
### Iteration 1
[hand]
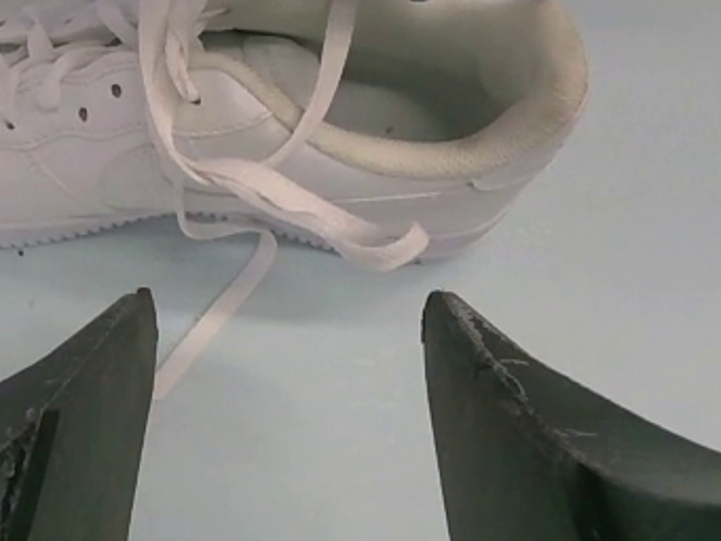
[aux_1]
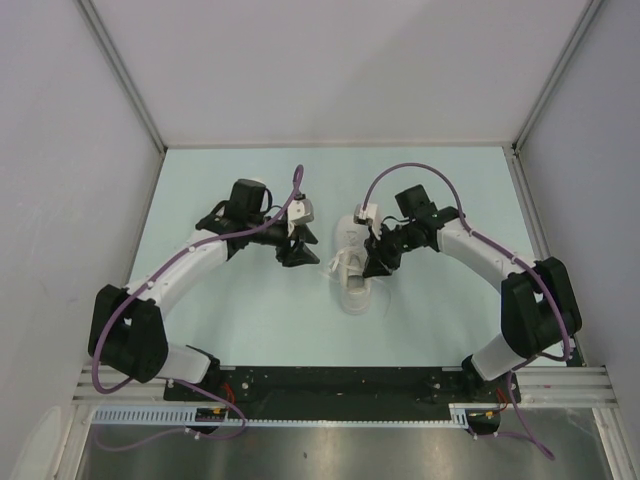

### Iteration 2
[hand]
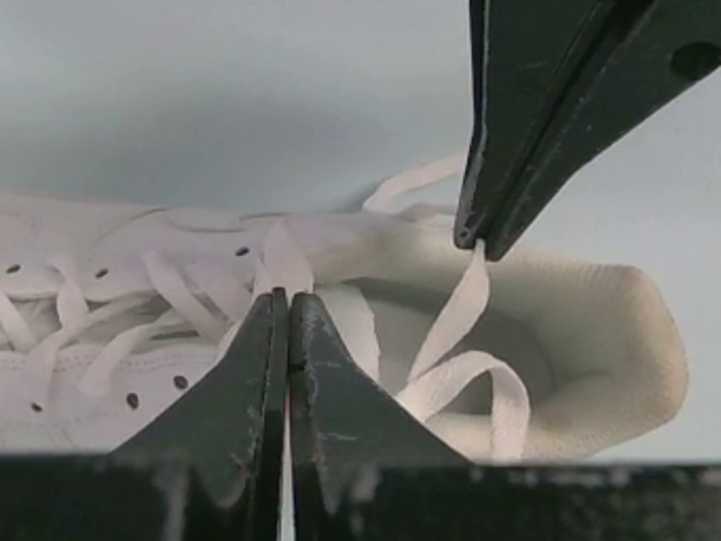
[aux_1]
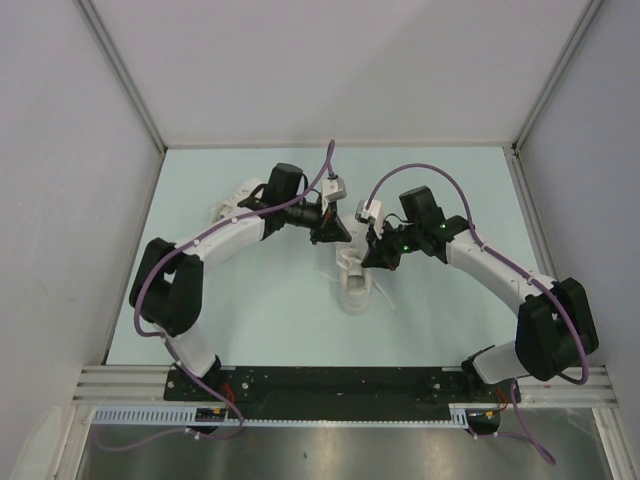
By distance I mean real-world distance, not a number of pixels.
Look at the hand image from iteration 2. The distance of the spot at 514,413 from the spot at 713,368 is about 7.4 inches.
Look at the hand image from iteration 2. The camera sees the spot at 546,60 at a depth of 5.6 inches.
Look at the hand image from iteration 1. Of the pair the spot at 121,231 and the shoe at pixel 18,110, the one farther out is the spot at 121,231.
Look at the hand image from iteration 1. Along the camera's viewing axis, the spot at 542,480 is 3.4 inches out.
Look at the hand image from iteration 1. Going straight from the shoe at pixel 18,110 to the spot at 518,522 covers 7.9 inches.
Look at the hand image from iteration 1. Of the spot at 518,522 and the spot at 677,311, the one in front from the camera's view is the spot at 518,522.
